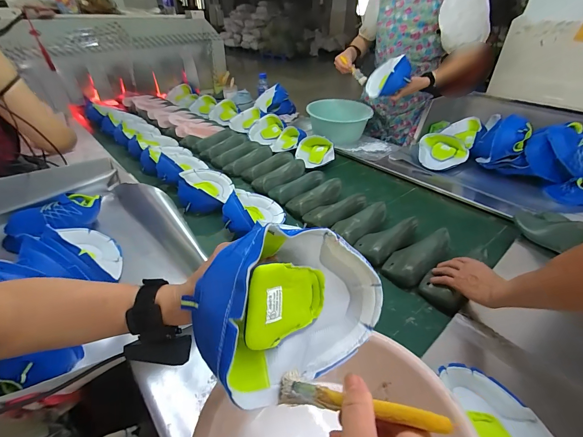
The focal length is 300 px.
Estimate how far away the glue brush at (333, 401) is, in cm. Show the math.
Edge pixels: (279, 387), (450, 419)
Real span across the view ≈ 14.5 cm
Span in pixels = √((450 − 279)² + (419 − 387)²) = 174 px
Depth = focal length × real span / span in pixels = 300 × 14.5 / 174 = 25.0 cm
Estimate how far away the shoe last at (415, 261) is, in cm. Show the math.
Edge pixels: (390, 280), (447, 229)
Real span across the view ≈ 19.6 cm
Span in pixels = √((447 − 390)² + (280 − 229)²) = 76 px
Depth = focal length × real span / span in pixels = 300 × 19.6 / 76 = 77.4 cm
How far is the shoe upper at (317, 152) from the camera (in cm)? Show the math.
Edge pixels: (295, 152), (334, 152)
Real span across the view ≈ 16.5 cm
Span in pixels = 334 − 295 = 39 px
Depth = focal length × real span / span in pixels = 300 × 16.5 / 39 = 126.9 cm
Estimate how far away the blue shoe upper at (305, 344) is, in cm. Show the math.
Edge pixels: (202, 358), (361, 254)
Real span across the view ≈ 20.8 cm
Span in pixels = √((361 − 202)² + (358 − 254)²) = 190 px
Depth = focal length × real span / span in pixels = 300 × 20.8 / 190 = 32.8 cm
